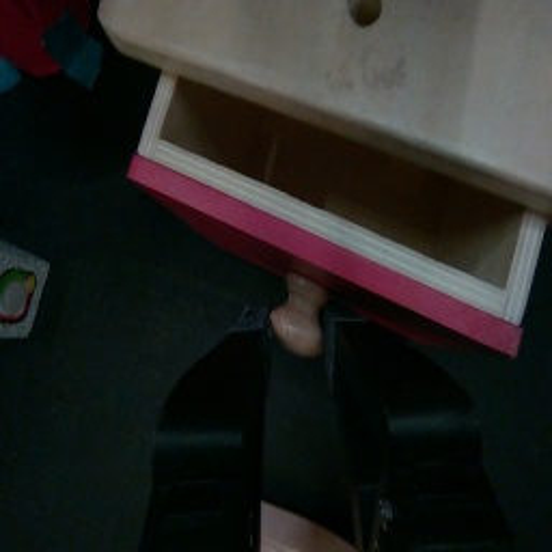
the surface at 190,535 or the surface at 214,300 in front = surface at 190,535
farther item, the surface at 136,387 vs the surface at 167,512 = surface at 136,387
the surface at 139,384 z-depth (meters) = 0.180
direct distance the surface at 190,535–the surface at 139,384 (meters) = 0.130
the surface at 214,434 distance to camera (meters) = 0.071
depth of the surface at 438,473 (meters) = 0.071
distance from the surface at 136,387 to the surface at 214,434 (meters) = 0.127
